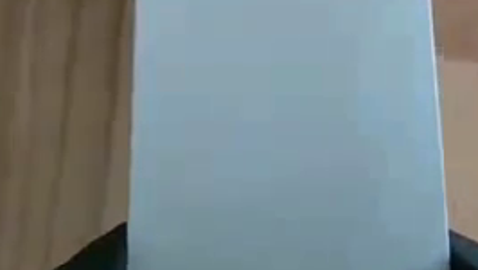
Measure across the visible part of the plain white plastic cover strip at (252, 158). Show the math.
Real span ≈ 4.7 cm
Edge pixels: (133, 158), (441, 158)
Span in the image = 441 − 133 = 308 px
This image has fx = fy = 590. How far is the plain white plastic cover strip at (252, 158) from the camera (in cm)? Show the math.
Depth = focal length × real span / span in the image = 590 × 4.7 / 308 = 9.0 cm
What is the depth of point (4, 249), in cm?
13.6
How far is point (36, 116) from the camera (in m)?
0.142
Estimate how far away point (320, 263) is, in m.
0.086
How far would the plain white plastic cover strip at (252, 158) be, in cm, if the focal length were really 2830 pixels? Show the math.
Depth = focal length × real span / span in the image = 2830 × 4.7 / 308 = 43.2 cm
